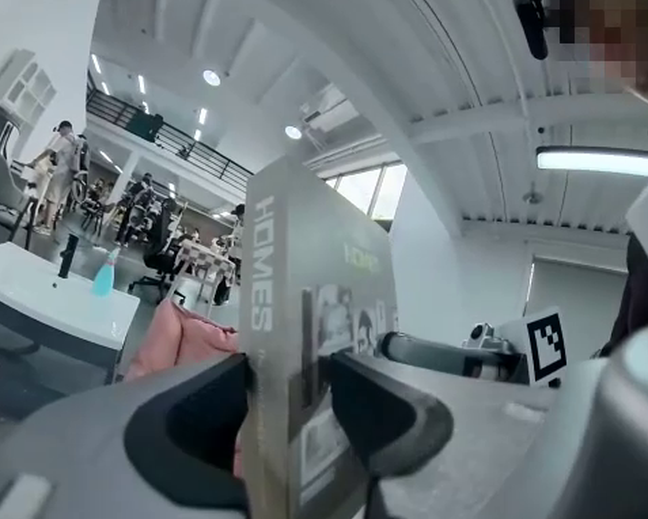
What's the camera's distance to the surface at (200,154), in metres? around 5.395 metres
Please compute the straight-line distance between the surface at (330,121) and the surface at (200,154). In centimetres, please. around 423.4 centimetres
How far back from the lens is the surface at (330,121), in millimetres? around 4982 millimetres
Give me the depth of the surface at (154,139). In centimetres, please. around 436.5 centimetres
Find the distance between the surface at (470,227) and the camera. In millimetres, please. around 2874 millimetres
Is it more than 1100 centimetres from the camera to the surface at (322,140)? nope
